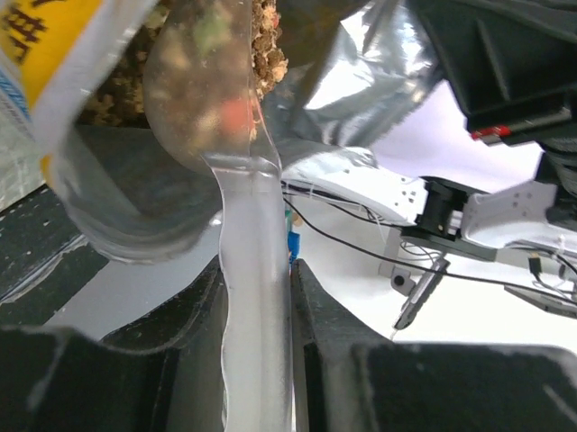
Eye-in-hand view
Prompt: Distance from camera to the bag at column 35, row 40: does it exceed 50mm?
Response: Yes.

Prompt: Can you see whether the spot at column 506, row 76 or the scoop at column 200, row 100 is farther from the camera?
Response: spot at column 506, row 76

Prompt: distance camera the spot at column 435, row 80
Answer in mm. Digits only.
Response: 224

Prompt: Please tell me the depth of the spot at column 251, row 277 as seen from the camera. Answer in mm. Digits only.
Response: 121

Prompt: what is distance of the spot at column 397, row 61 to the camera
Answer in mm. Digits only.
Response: 218

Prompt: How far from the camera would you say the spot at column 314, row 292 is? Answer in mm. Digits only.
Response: 105

